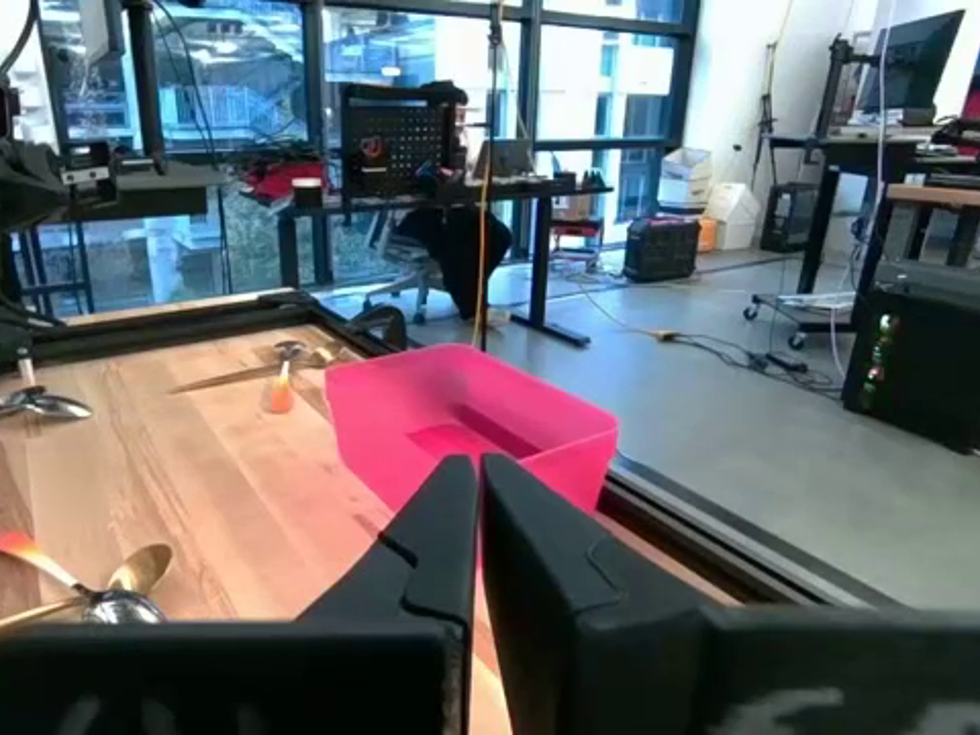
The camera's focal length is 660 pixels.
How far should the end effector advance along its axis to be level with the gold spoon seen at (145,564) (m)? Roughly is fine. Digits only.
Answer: 0.21
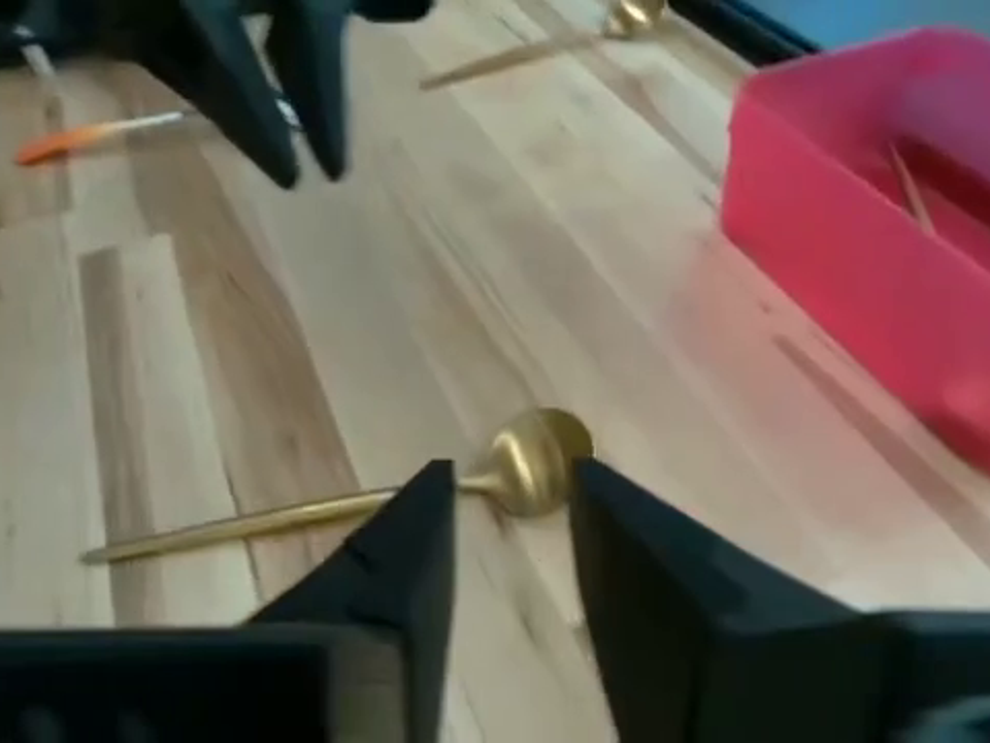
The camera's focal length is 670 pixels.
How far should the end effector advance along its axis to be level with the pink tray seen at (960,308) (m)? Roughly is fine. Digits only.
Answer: 0.11
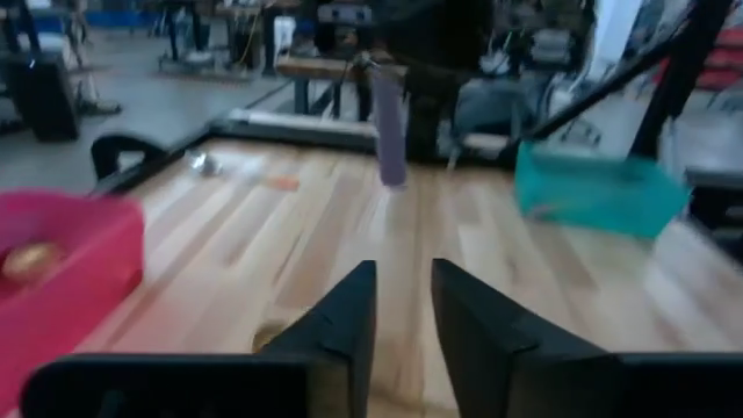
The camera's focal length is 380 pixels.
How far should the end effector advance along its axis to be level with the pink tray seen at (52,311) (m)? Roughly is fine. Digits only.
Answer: 0.10
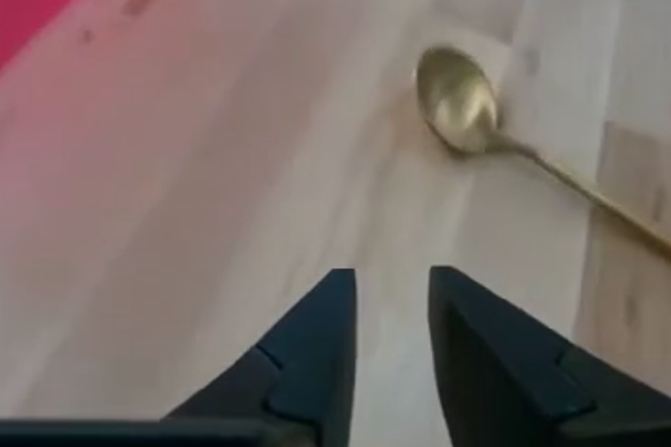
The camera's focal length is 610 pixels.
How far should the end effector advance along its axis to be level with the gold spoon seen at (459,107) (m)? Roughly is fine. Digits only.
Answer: 0.12
